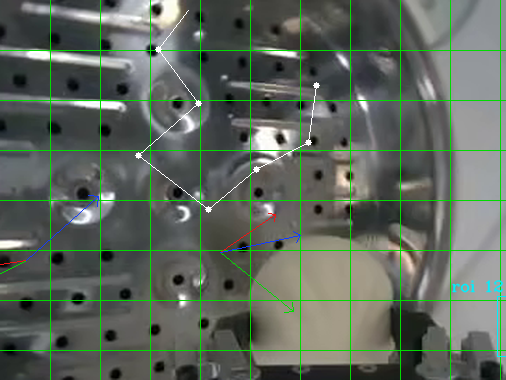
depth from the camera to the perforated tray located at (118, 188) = 10.8 inches
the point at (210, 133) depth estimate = 11.6 inches
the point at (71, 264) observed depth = 10.5 inches
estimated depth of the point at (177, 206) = 11.3 inches
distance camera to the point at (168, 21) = 11.2 inches
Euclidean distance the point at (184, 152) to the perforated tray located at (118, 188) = 1.7 inches
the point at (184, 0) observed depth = 11.3 inches
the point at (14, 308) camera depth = 10.1 inches
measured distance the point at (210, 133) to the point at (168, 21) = 2.7 inches
